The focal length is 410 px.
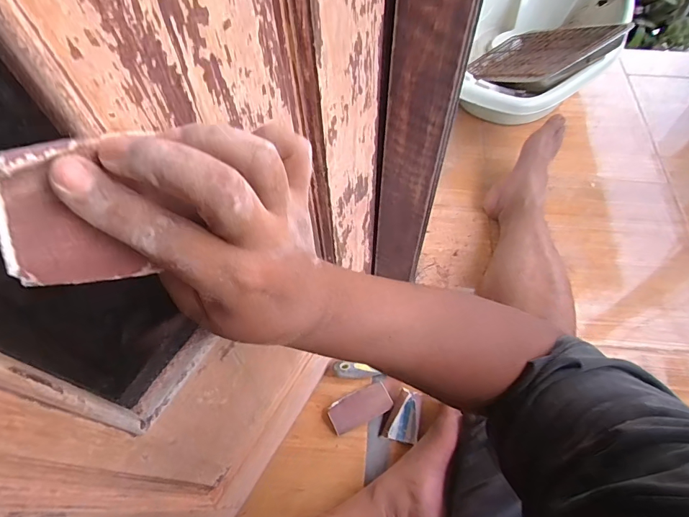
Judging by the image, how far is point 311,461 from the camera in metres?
0.635

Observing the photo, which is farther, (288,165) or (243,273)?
(288,165)

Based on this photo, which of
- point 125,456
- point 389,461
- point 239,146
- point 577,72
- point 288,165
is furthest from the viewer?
point 577,72

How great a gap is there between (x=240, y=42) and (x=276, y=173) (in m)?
0.081

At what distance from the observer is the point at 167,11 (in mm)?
172

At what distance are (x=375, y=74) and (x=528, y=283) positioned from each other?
486 mm

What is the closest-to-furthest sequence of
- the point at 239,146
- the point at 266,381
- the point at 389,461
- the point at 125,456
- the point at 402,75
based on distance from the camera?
1. the point at 239,146
2. the point at 125,456
3. the point at 402,75
4. the point at 266,381
5. the point at 389,461

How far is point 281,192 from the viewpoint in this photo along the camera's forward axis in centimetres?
19.9

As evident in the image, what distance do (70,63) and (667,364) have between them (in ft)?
3.124

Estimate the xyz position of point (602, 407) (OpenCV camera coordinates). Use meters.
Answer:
(0.162, 0.093, 0.259)

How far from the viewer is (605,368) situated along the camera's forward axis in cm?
28.8

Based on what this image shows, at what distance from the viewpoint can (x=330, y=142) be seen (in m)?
0.343

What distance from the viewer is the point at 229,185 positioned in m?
0.165

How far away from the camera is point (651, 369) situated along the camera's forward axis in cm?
75.7

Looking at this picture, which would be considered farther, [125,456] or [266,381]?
[266,381]

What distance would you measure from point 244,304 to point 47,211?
0.089m

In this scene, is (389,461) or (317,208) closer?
(317,208)

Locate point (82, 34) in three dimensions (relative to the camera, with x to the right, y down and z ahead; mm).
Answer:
(-94, -80, 148)

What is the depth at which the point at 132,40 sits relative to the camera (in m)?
0.164

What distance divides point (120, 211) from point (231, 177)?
0.048 meters

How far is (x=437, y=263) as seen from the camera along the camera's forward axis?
83.1 cm

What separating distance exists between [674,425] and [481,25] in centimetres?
133.6

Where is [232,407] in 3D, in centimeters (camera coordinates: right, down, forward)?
(-11.5, 15.2, 42.2)
